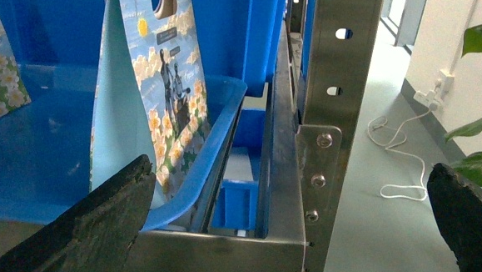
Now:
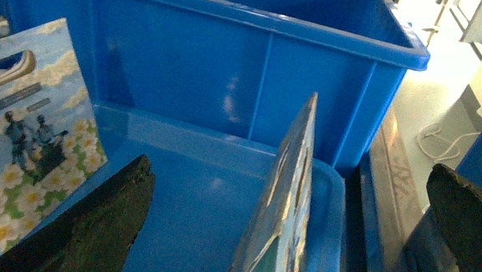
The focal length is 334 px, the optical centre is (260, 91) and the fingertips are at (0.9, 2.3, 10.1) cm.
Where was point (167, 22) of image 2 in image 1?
out of view
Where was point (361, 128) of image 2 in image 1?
[259, 40]
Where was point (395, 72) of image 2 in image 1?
out of view
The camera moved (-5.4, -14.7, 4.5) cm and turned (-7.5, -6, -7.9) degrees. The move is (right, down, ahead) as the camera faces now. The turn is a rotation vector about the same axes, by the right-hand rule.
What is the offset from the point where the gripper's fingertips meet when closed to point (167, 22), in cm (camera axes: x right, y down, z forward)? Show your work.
Match in image 1: out of view, so can't triangulate
Depth ≈ 33.3 cm
Right of the camera = (x - centre x) × depth / focal length = (167 - 260) × 33.3 / 334 = -9.3 cm
Down from the camera = (y - centre y) × depth / focal length = (22 - 91) × 33.3 / 334 = -6.9 cm
Offset = (right, down, depth) - fingertips = (-9.3, -6.9, 33.3) - (0.9, 2.3, 10.1) = (-10.2, -9.2, 23.2) cm
Is that point where the fingertips would close? no
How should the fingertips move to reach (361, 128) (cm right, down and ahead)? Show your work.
Match in image 1: (259, 40)
Lens distortion: small
Without the rotation = (259, 40) rotated by (7.5, 6, 7.9) degrees = (305, -3)
Disparity in y = -3 - 128 = -131 px
Pixels from centre = -3 - 91 = -94 px
Depth = (focal length × move down - pixels from centre × move ahead) / disparity = (334 × (-14.7) - (-94) × 4.5) / (-131) = (-4909.8 - (-423)) / (-131) = -4486.8 / (-131) = 34.3 cm
Right of the camera = (x - centre x) × depth / focal length = (361 - 260) × 34.3 / 334 = 10.4 cm
Down from the camera = (y - centre y) × depth / focal length = (128 - 91) × 34.3 / 334 = 3.8 cm
Offset = (right, down, depth) - fingertips = (10.4, 3.8, 34.3) - (0.9, 2.3, 10.1) = (9.5, 1.5, 24.2) cm
Is that point where the fingertips would close? no
